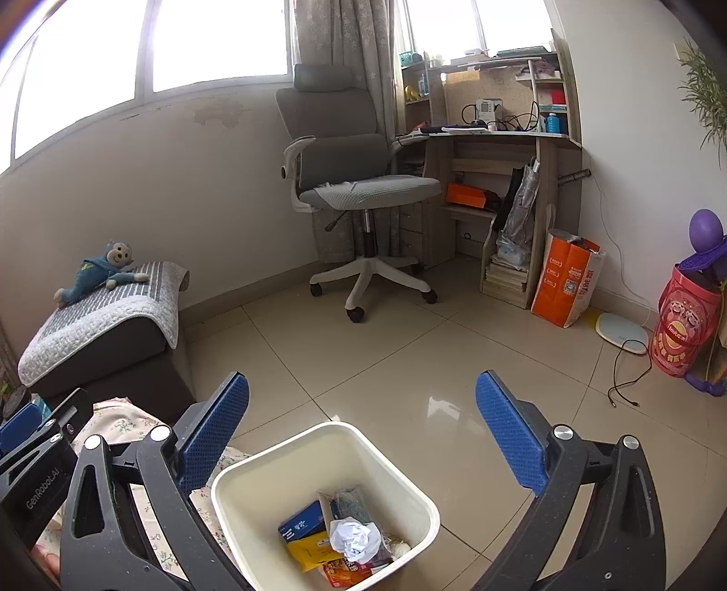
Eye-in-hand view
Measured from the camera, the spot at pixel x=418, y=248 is 142 cm away.
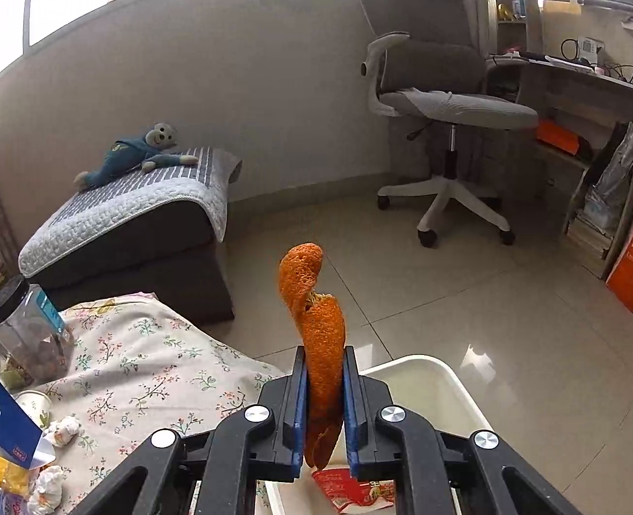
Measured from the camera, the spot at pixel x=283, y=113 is 111 cm away.
